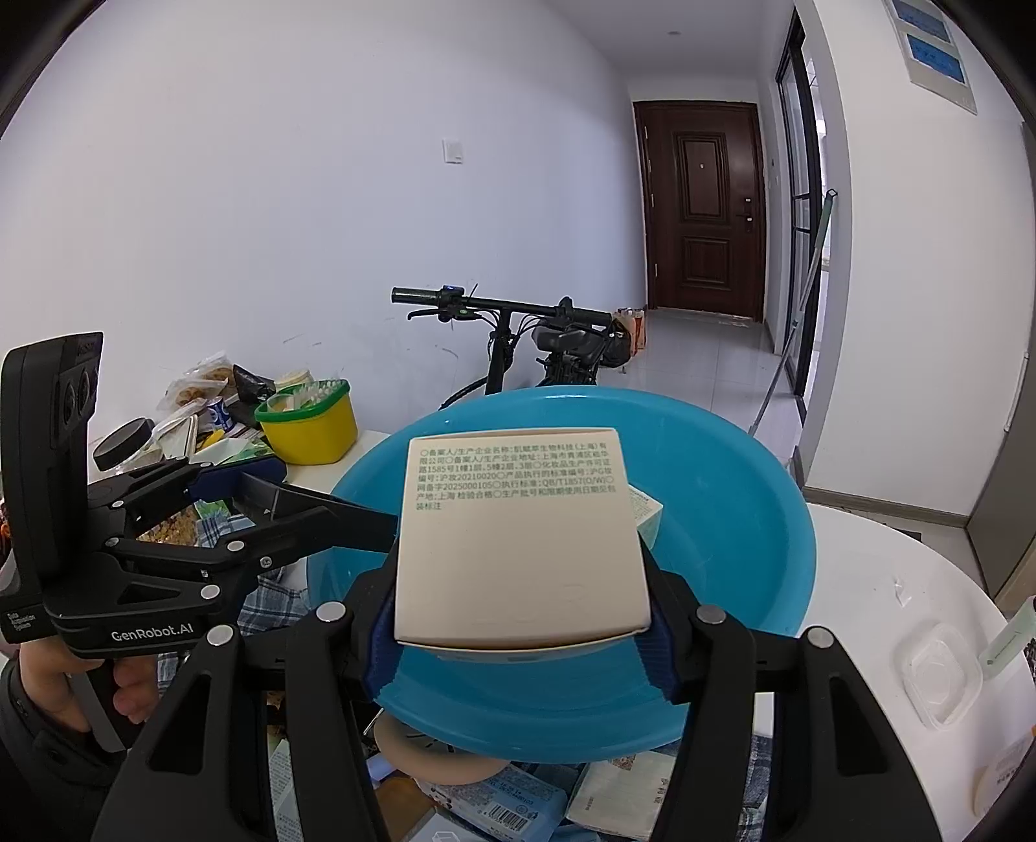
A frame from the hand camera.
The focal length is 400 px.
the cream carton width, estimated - 57 millimetres.
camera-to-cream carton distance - 89 millimetres.
